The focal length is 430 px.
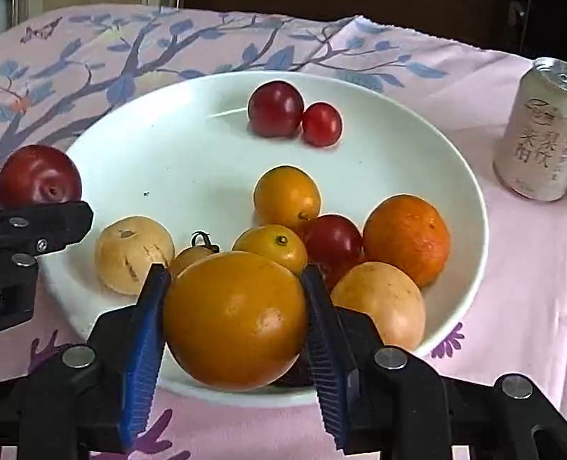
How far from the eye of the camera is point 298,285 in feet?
0.369

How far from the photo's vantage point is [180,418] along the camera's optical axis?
0.180m

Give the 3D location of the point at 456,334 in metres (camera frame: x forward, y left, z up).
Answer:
(0.211, -0.091, -0.057)

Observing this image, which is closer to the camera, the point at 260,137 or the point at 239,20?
the point at 260,137

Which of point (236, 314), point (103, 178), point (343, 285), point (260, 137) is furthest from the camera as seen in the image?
point (260, 137)

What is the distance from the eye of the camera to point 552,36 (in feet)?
2.481

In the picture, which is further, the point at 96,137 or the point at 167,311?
the point at 96,137

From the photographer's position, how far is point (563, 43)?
75.2cm

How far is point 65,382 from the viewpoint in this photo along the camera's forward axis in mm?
67

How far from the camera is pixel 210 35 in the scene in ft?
1.414

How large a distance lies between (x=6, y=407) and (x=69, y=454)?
0.072ft

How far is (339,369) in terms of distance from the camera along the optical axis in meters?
0.081

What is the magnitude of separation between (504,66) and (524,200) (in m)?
0.212

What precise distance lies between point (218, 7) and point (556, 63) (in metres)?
0.977

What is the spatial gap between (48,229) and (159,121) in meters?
0.180

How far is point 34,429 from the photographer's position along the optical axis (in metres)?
0.055

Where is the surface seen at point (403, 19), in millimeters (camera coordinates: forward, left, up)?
(922, -300, 492)

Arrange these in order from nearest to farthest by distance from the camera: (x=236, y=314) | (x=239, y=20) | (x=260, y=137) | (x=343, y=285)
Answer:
1. (x=236, y=314)
2. (x=343, y=285)
3. (x=260, y=137)
4. (x=239, y=20)

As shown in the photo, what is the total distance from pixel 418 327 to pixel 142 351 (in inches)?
4.51

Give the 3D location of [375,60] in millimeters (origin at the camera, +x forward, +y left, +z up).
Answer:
(403, -96, 166)

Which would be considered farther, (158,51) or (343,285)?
(158,51)

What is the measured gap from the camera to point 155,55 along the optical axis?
41.2cm

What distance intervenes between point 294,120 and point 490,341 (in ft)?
0.633
